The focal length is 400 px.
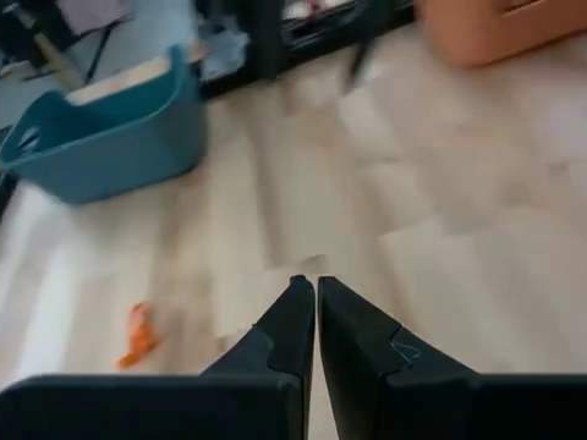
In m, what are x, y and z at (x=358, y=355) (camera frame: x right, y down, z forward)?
(0.011, 0.023, 0.068)

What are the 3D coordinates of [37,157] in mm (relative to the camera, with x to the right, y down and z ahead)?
(-237, -58, 357)

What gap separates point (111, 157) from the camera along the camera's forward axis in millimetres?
368

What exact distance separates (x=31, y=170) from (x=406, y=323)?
14.28 inches

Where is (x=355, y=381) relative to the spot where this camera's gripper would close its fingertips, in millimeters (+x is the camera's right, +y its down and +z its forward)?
(5, 9, -39)

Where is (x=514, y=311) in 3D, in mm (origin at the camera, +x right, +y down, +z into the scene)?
(129, 53, 235)

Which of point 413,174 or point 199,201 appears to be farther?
point 199,201

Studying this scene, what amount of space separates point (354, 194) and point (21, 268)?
1.108ft

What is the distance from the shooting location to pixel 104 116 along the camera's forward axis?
19.12 inches

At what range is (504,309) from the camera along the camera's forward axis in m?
0.236

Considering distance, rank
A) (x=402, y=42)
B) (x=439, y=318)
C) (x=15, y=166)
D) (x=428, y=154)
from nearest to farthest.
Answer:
(x=439, y=318), (x=428, y=154), (x=15, y=166), (x=402, y=42)

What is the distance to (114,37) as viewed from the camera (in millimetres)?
3358

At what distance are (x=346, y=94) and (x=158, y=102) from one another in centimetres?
22.7

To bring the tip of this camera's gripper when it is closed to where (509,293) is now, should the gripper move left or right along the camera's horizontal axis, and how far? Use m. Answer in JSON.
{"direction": "right", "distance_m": 0.124}

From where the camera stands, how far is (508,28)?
0.346 metres

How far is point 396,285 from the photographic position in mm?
265

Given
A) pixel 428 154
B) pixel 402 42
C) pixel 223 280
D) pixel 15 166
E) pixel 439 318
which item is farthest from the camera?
pixel 402 42

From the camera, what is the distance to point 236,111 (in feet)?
1.492

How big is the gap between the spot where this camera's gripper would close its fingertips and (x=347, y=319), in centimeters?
3.2

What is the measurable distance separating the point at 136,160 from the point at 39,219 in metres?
0.156

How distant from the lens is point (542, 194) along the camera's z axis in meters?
0.277

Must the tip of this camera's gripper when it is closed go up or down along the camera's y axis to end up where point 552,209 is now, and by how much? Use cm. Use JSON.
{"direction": "up", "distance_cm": 2.7}

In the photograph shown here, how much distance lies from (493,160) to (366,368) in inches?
11.42

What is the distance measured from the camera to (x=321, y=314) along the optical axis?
0.299 ft

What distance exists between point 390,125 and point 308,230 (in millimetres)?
133

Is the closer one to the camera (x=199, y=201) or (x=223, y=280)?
(x=223, y=280)

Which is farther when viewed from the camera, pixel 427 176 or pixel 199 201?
pixel 199 201
